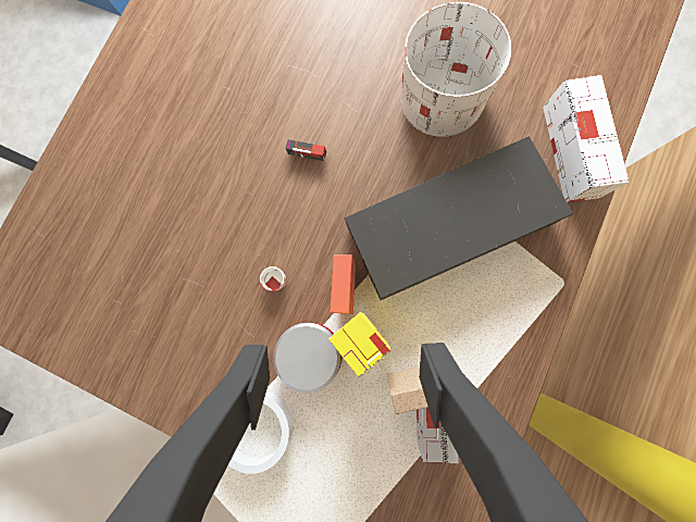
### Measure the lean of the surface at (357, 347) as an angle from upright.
Around 90°

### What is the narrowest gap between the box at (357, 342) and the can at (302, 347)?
Around 0.2 in

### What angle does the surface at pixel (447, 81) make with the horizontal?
Around 0°

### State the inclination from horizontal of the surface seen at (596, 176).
Around 0°

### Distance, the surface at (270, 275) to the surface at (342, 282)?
Around 5.3 in

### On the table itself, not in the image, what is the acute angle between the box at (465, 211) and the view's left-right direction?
Around 24°

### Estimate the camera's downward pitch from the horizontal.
Around 80°

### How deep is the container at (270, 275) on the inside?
Around 0.6 in

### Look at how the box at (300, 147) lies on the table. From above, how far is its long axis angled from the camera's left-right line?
Around 13°

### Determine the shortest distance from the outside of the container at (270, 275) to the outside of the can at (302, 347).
Around 2.1 in

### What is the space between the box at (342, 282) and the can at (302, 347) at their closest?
Around 0.9 in

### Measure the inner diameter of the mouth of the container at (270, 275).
Around 1.2 in

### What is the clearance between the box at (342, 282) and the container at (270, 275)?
Around 2.8 in

